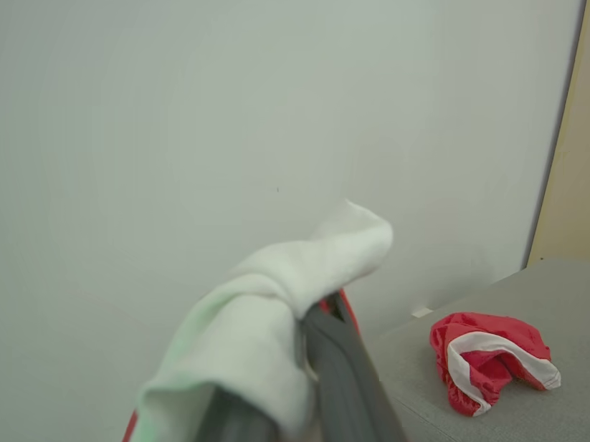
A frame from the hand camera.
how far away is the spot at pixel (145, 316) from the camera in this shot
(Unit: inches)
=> 22.7
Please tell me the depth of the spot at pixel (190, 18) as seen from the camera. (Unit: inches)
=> 21.0
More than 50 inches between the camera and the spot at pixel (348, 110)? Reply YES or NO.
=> NO
